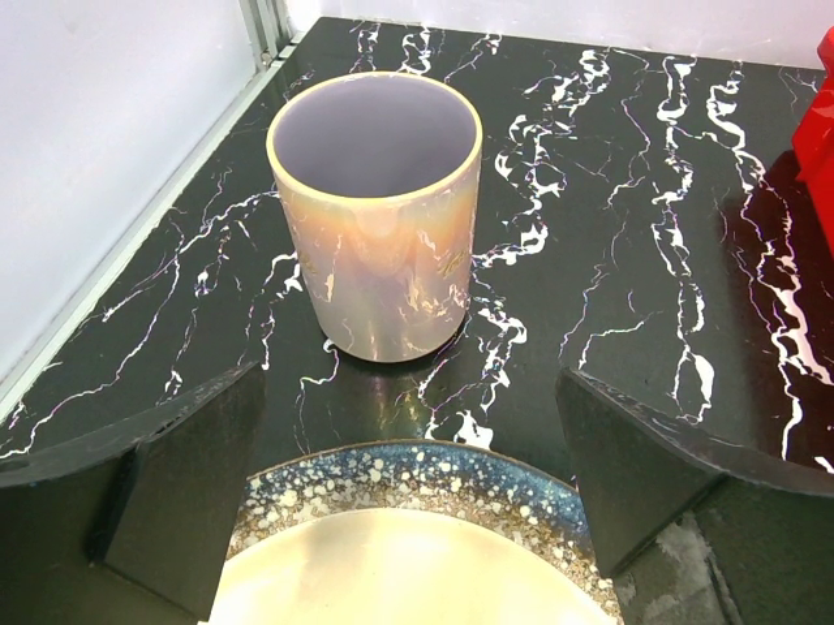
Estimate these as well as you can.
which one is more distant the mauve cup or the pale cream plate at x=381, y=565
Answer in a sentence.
The mauve cup is the more distant one.
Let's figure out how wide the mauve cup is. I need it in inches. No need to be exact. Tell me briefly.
Best guess: 3 in.
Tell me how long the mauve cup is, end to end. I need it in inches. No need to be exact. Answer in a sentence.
I'd put the mauve cup at 5 in.
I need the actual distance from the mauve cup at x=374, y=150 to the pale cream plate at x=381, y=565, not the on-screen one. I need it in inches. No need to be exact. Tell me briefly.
~7 in
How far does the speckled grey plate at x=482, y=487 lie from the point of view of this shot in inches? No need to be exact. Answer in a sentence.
Its depth is about 9 in.
